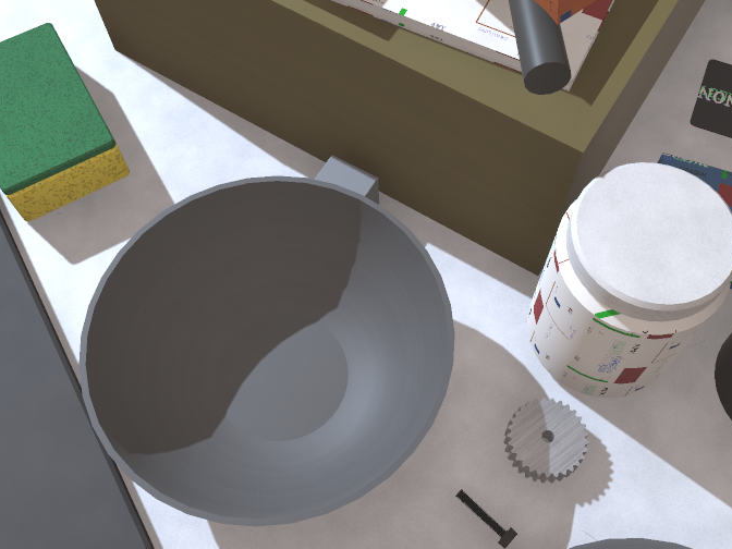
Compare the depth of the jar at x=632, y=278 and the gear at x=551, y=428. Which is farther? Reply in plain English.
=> Comparing how far the jar at x=632, y=278 and the gear at x=551, y=428 are from the camera, the farther is the gear.
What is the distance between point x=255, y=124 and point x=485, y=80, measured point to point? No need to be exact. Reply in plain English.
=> The Euclidean distance from point x=255, y=124 to point x=485, y=80 measures 14cm.
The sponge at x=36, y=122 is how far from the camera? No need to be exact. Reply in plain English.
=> In this image, the depth of the sponge at x=36, y=122 is roughly 48cm.
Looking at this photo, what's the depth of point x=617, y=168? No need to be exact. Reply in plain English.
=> In this image, the depth of point x=617, y=168 is roughly 37cm.
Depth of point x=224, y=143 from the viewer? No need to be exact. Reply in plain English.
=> The distance from the camera to point x=224, y=143 is 51cm.
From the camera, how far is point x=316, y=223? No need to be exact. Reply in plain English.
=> From where the picture was taken, point x=316, y=223 is about 45cm away.
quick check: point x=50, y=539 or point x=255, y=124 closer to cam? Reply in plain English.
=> In the comparison between point x=50, y=539 and point x=255, y=124, the closer to the camera is point x=50, y=539.
